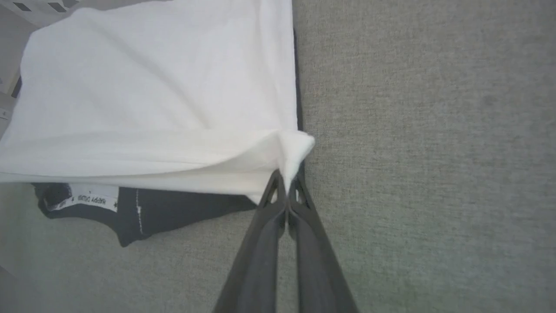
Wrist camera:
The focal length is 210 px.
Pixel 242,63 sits 146mm from the camera.
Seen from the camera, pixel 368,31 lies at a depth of 129mm.
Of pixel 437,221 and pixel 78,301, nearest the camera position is pixel 437,221.
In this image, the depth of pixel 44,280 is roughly 206mm.
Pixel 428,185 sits 101mm from the camera.
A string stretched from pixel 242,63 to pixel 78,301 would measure 254mm.
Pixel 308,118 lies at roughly 129mm from the camera.
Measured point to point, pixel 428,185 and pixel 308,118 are 71mm apart.
